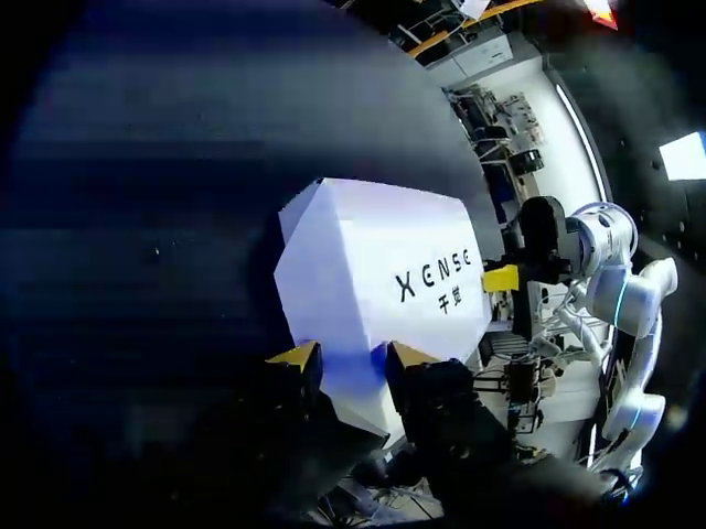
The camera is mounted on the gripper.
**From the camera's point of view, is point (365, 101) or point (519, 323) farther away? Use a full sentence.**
Given point (519, 323) and point (365, 101), the farther one from the lens is point (519, 323).

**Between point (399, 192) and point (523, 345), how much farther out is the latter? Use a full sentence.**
The depth offset of point (523, 345) relative to point (399, 192) is 49.5 inches.

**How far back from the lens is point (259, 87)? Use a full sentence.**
Point (259, 87) appears at a camera distance of 5.2 inches.

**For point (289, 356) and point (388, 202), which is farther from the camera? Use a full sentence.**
Between point (289, 356) and point (388, 202), the greater distance from the camera belongs to point (388, 202).

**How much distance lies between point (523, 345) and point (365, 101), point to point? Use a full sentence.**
The segment joining point (523, 345) and point (365, 101) has a length of 77.8 inches.

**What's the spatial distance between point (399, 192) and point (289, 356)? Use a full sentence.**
The real-world distance between point (399, 192) and point (289, 356) is approximately 4.6 inches.

